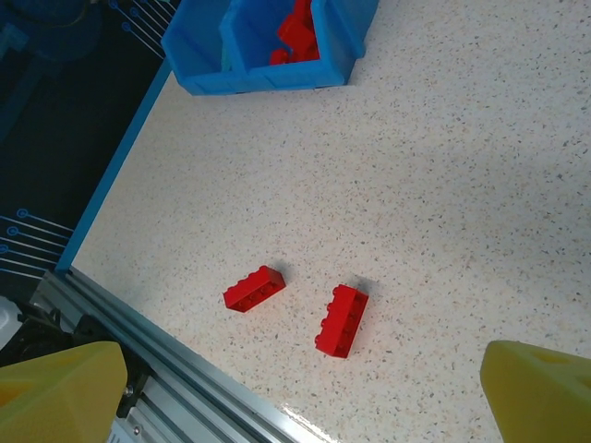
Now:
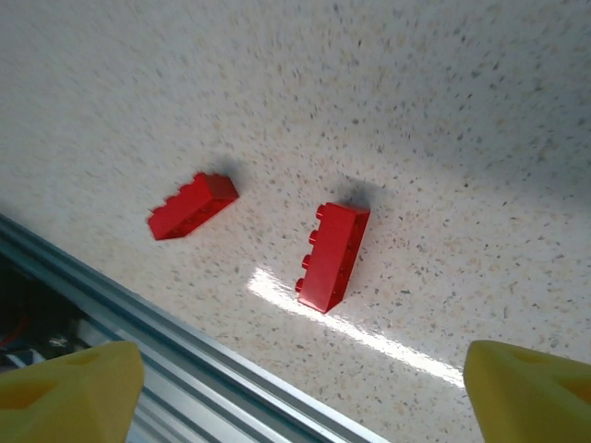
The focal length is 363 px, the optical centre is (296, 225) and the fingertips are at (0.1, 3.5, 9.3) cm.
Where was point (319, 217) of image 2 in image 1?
[334, 294]
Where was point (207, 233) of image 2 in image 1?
[260, 311]
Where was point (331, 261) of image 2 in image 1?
[338, 321]
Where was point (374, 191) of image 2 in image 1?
[371, 284]
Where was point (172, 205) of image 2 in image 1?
[241, 285]
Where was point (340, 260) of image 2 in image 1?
[344, 321]
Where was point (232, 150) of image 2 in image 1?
[285, 257]
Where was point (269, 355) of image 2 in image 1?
[290, 403]
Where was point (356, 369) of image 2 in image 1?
[353, 412]
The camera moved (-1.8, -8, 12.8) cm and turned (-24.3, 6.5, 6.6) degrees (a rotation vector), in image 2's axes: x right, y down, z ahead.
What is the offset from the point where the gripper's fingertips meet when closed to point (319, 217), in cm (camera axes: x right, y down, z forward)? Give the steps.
Match in image 1: (334, 294)
Lens distortion: small
With the camera's turn undone = (334, 294) rotated by (24.3, -6.5, -6.6) degrees = (291, 135)
Shift in y = 135 - 217 = -82 px
Pixels from centre = 135 - 225 = -90 px
Depth = (focal length · move down - pixels from centre · move ahead) / shift = (363 · (-8) - (-90) · 12.8) / (-82) = (-2904 - (-1152)) / (-82) = -1752 / (-82) = 21.4 cm
Right of the camera = (x - centre x) · depth / focal length = (319 - 296) · 21.4 / 363 = 1.4 cm
Down from the camera = (y - centre y) · depth / focal length = (217 - 225) · 21.4 / 363 = -0.5 cm
Offset = (right, down, depth) - fingertips = (1.4, -0.5, 21.4) - (0.1, 3.5, 9.3) = (1.3, -4.0, 12.1) cm
Would the fingertips close on that exact spot? no
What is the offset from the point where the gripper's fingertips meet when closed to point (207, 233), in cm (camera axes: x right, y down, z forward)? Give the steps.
Match in image 1: (260, 311)
Lens distortion: small
With the camera's turn undone = (260, 311) rotated by (24.3, -6.5, -6.6) degrees = (219, 161)
Shift in y = 161 - 233 = -72 px
Pixels from centre = 161 - 225 = -64 px
Depth = (focal length · move down - pixels from centre · move ahead) / shift = (363 · (-8) - (-64) · 12.8) / (-72) = (-2904 - (-819.2)) / (-72) = -2084.8 / (-72) = 29.0 cm
Right of the camera = (x - centre x) · depth / focal length = (207 - 296) · 29.0 / 363 = -7.1 cm
Down from the camera = (y - centre y) · depth / focal length = (233 - 225) · 29.0 / 363 = 0.6 cm
Offset = (right, down, depth) - fingertips = (-7.1, 0.6, 29.0) - (0.1, 3.5, 9.3) = (-7.2, -2.9, 19.7) cm
Would the fingertips close on that exact spot? no
